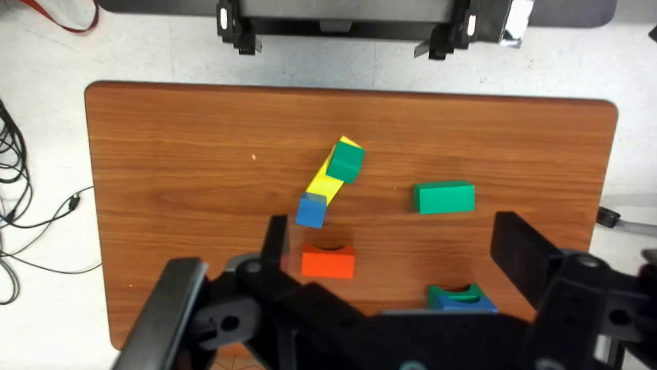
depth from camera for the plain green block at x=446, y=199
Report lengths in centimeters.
40.9cm.

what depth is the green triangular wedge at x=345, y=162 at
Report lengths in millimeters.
370mm.

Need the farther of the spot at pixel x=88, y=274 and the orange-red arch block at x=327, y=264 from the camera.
The spot at pixel x=88, y=274.

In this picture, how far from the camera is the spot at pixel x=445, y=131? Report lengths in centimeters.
42.1cm.

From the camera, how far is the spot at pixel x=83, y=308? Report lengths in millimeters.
1381mm.

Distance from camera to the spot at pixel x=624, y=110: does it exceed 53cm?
Yep.

